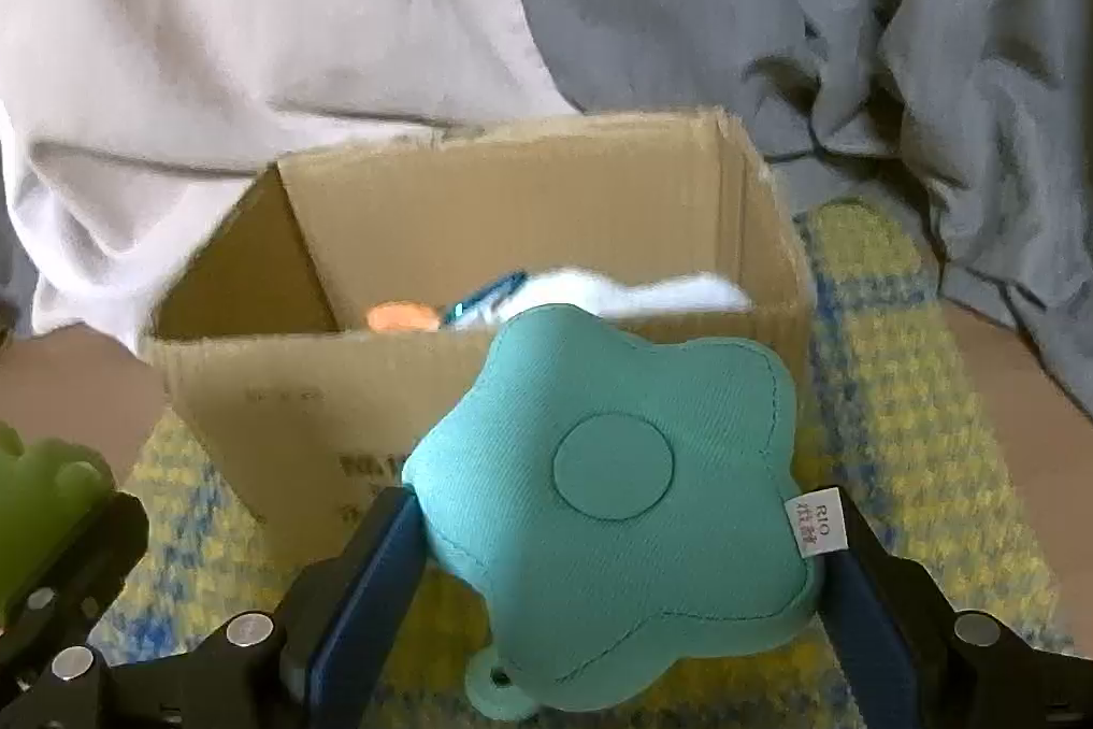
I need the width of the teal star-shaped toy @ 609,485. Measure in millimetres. 66
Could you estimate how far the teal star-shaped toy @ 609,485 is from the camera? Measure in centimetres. 11.0
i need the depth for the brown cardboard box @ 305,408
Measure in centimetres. 21.2
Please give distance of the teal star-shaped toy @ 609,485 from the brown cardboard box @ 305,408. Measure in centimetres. 14.7
